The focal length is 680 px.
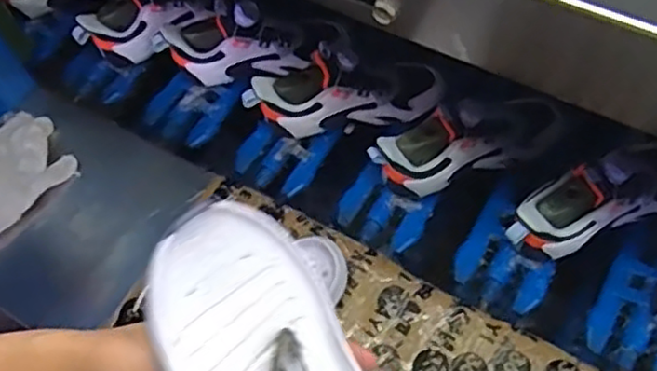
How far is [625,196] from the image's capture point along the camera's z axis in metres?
0.63

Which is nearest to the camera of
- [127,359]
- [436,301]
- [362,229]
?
[127,359]

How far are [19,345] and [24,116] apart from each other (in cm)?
50.8

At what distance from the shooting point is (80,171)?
0.77m

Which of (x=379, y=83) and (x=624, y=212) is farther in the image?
(x=379, y=83)

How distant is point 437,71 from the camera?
77.7 cm

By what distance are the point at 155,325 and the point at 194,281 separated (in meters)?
0.03

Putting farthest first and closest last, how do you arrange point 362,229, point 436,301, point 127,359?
point 362,229, point 436,301, point 127,359

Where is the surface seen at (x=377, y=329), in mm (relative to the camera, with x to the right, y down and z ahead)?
(47, 137, 645)

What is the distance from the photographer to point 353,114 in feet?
2.47

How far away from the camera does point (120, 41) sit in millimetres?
829

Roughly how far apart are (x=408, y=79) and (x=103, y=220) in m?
0.38

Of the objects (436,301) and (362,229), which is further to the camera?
(362,229)

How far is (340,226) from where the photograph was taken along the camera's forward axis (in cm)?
74.7

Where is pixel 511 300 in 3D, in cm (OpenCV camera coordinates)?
(18.3, 11.5, 67.6)

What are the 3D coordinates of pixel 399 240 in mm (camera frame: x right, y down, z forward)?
(76, 58, 722)

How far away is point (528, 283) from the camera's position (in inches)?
26.75

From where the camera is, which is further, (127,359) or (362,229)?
(362,229)

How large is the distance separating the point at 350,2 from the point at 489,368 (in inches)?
14.39

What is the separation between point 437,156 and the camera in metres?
0.68

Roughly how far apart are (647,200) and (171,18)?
22.39 inches

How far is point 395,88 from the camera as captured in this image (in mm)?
752

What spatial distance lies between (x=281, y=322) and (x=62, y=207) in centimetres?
50.5
